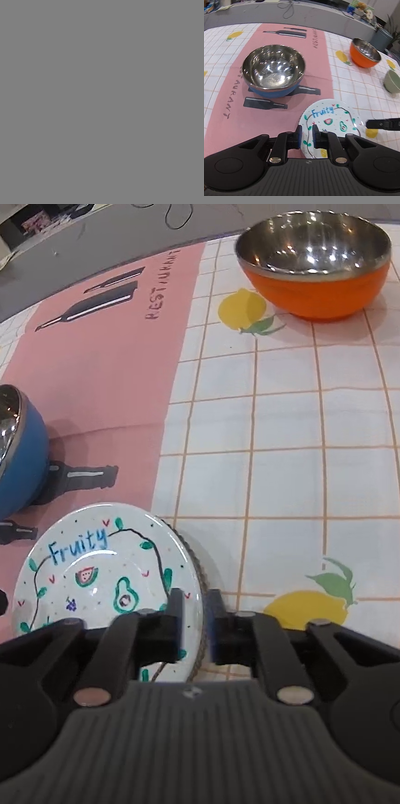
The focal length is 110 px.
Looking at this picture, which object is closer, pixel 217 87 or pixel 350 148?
pixel 350 148

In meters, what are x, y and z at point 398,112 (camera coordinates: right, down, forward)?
(0.362, 0.053, 0.305)

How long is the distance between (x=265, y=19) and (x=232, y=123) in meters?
1.527

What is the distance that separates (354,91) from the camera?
0.307 m

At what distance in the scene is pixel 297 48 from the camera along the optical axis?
360 mm

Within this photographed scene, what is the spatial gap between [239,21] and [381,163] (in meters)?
1.862

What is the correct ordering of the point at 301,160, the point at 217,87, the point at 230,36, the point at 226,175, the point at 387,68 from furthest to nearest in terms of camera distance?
the point at 387,68 → the point at 230,36 → the point at 217,87 → the point at 301,160 → the point at 226,175

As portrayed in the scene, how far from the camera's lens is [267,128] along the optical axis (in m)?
0.219

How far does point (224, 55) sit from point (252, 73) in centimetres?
20.8

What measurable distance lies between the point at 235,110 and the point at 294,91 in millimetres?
149

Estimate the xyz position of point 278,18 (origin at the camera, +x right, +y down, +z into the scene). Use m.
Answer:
(-0.319, -1.045, 1.190)

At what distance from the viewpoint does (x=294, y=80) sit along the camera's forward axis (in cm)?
22.4

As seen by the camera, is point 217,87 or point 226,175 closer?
point 226,175

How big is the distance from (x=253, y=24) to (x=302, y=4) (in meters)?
1.093

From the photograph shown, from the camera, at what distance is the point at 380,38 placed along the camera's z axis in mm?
1120

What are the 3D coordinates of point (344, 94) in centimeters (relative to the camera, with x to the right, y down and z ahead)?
(11.8, -1.0, 29.5)

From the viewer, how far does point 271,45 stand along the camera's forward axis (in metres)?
0.238

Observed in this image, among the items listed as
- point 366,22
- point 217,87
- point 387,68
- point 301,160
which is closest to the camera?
point 301,160

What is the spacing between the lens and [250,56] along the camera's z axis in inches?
8.42

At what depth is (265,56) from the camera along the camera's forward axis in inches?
9.30

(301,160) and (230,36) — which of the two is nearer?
(301,160)

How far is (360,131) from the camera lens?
0.713 ft

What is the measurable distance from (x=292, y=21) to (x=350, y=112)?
1477 mm
